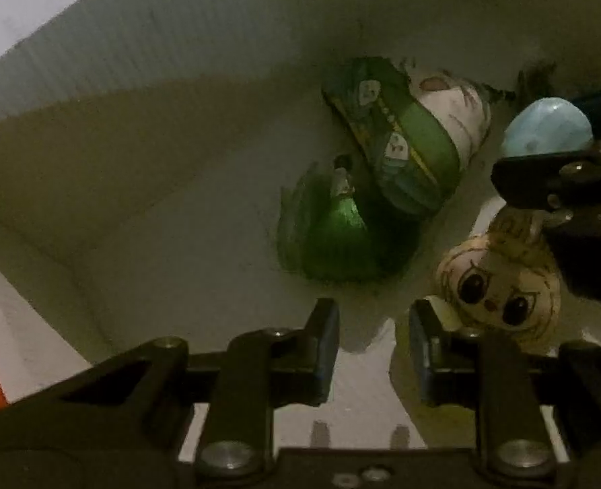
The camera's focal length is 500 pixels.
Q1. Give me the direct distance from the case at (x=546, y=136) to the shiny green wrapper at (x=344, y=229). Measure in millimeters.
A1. 82 mm.

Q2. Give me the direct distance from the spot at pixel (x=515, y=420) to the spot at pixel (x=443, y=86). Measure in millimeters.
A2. 154 mm.

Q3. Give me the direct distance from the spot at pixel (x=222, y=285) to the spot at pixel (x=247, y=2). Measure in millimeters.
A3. 115 mm.

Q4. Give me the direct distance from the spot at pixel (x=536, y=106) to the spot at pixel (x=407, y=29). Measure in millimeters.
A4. 108 mm.

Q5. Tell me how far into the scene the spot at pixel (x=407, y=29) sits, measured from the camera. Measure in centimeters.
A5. 23.9 cm.

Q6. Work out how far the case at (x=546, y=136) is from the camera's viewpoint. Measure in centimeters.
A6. 15.2 cm.

